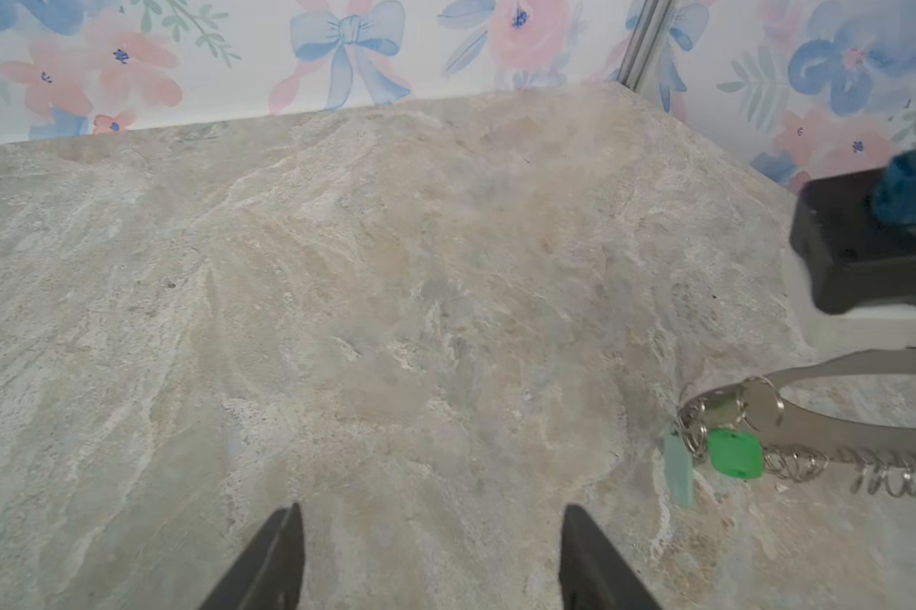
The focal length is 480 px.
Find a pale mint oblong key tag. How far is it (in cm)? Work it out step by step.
Pixel: (677, 457)
Endpoints: (678, 430), (678, 505)
Size in the image = 505 − 430 = 75 px
True size ≈ 4.6 cm
Distance from the camera = focal length × true size ÷ size in the image = 480 × 4.6 ÷ 75 = 29.4 cm
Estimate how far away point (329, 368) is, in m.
0.326
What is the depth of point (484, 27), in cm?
65.7
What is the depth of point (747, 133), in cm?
69.1
